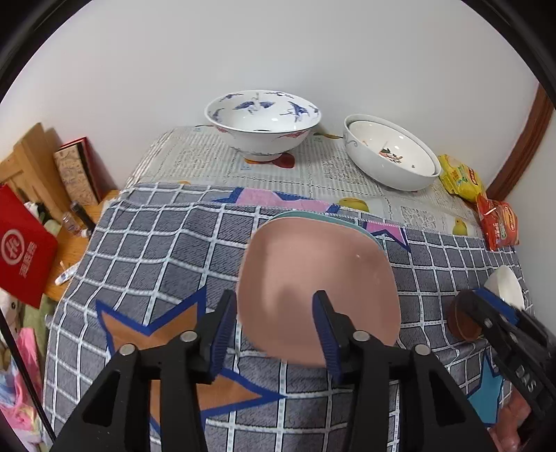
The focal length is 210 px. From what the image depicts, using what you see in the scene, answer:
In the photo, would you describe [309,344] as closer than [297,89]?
Yes

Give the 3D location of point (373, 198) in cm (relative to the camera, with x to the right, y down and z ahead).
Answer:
(15.1, -6.6, 29.7)

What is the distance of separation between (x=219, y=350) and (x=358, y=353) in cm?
5.4

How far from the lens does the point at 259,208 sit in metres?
0.253

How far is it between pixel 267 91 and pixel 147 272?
0.361m

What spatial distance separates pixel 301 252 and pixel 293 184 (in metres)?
0.130

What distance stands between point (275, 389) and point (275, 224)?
153 millimetres

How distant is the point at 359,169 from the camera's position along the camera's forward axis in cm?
34.8

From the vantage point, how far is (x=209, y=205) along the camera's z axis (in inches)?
9.84

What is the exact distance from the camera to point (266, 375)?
0.513ft

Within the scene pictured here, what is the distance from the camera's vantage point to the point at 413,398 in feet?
0.148

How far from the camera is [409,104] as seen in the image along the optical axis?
1.044 feet

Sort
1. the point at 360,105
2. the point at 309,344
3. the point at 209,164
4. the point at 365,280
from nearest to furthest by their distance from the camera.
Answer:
the point at 309,344 < the point at 365,280 < the point at 209,164 < the point at 360,105

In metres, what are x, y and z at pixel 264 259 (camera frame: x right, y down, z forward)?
(-0.010, 0.016, 0.199)

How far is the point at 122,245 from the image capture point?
0.216 metres

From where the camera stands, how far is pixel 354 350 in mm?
71

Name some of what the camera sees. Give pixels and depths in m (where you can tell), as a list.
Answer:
- pink plate [318,278]: 0.200 m
- teal plate [325,219]: 0.220 m
- grey checked cloth [156,250]: 0.211 m
- blue-and-white bowl [262,124]: 0.356 m
- red bag [24,246]

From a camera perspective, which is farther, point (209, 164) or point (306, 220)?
point (209, 164)
